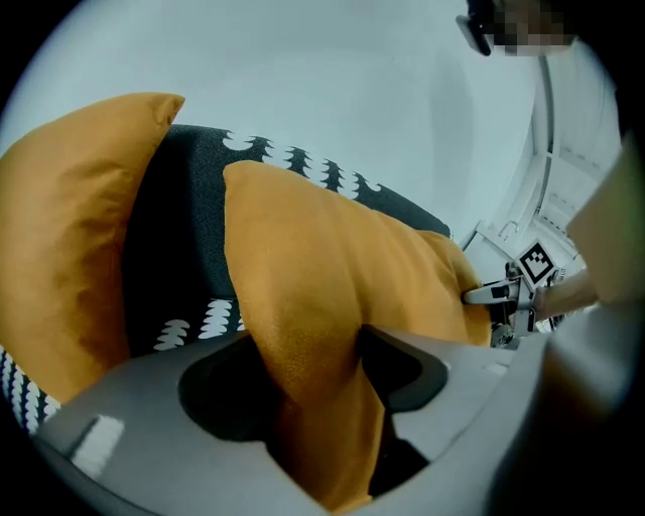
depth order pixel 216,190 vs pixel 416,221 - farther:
Pixel 416,221.
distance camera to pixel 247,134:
202mm.
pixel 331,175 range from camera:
260mm.
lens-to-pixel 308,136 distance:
258mm.
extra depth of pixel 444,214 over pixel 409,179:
134mm.
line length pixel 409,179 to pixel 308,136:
305mm.
